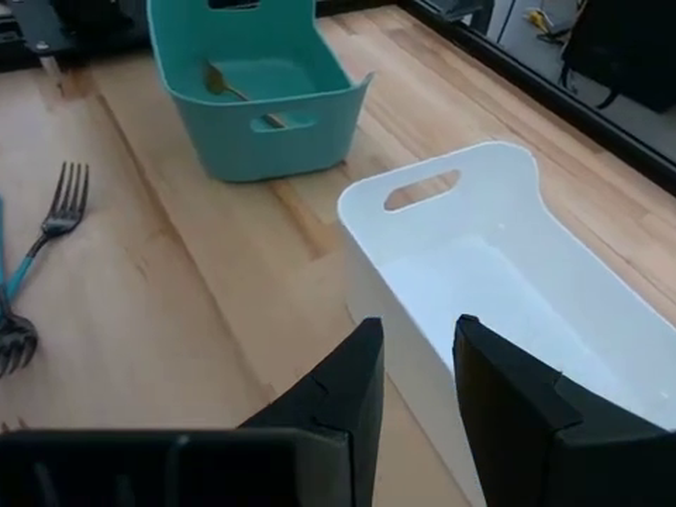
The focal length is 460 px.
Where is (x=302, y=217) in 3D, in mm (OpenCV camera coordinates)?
(-26, -27, 346)

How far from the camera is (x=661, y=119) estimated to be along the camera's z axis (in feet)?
6.576

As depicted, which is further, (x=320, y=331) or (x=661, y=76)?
(x=661, y=76)

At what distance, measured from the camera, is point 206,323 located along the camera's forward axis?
0.934ft

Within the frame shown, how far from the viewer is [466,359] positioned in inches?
3.61

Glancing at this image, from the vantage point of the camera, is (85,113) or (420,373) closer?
(420,373)

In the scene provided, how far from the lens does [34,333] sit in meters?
0.274

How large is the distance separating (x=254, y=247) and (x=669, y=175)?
37.0 cm

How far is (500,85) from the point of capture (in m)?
0.494

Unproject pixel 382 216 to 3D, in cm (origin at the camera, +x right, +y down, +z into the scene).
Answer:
(2.7, -2.2, 27.5)

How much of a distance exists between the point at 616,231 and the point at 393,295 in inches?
9.93

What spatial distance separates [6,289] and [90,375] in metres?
0.085

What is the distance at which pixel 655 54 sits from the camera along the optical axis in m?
1.910

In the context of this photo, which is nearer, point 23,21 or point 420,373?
point 420,373

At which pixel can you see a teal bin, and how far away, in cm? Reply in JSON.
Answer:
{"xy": [257, 85], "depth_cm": 45.5}

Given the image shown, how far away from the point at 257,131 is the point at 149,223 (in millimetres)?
100

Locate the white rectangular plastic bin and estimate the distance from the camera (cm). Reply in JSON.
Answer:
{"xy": [568, 324], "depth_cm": 28.8}

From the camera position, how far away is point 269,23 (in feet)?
1.497

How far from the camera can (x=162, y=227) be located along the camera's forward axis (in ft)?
1.091
